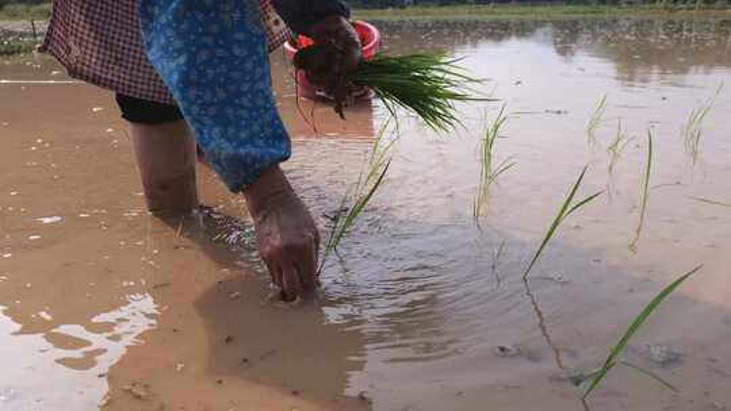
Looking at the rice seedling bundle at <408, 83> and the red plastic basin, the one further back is the red plastic basin.
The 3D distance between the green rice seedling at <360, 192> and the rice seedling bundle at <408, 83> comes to 0.6 ft.
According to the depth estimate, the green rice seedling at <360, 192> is 4.5 ft from the camera.
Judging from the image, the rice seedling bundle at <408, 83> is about 0.8 ft long.
